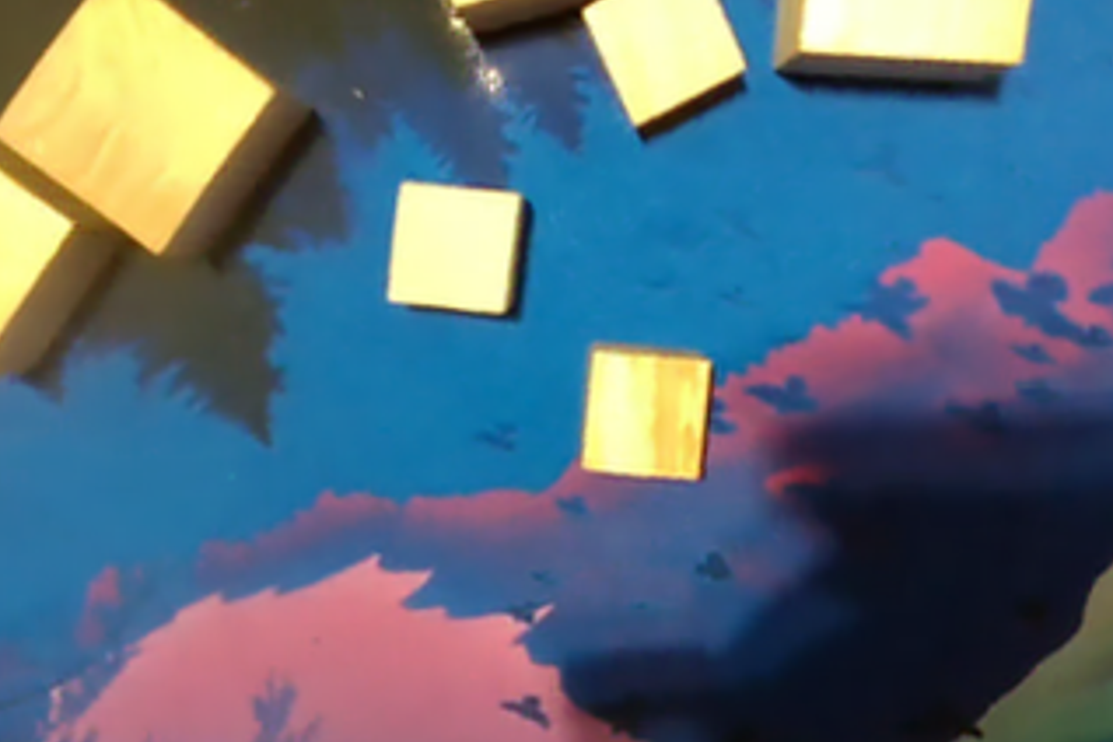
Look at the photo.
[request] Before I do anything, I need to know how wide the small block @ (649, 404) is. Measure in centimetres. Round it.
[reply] 3
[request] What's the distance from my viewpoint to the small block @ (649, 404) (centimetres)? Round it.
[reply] 39
